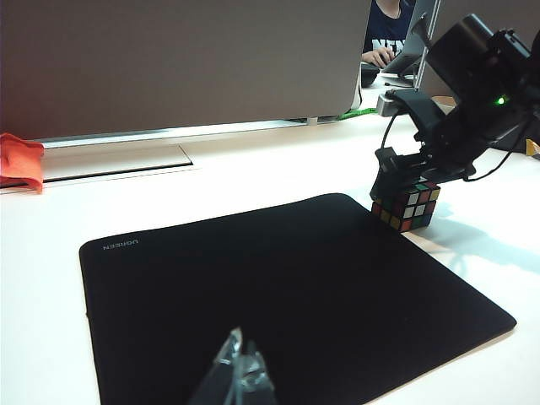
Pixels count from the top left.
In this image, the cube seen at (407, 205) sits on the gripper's right.
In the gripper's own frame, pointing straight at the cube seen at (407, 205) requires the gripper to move down.
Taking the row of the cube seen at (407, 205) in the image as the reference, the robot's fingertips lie below it.
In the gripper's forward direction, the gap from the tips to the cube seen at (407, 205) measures 35.2 centimetres.
